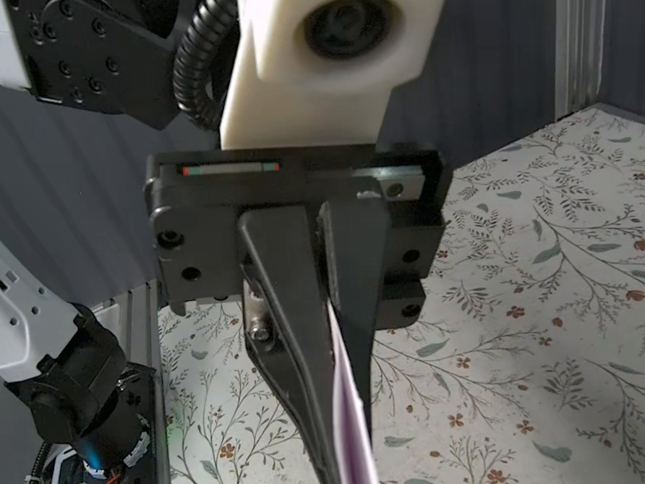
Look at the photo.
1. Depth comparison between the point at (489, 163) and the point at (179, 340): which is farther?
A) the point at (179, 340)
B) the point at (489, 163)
B) the point at (489, 163)
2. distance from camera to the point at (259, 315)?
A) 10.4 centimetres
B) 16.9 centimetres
B) 16.9 centimetres
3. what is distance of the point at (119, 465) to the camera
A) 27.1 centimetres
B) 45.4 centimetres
B) 45.4 centimetres
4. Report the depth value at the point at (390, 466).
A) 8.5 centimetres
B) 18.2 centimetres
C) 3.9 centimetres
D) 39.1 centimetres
D) 39.1 centimetres
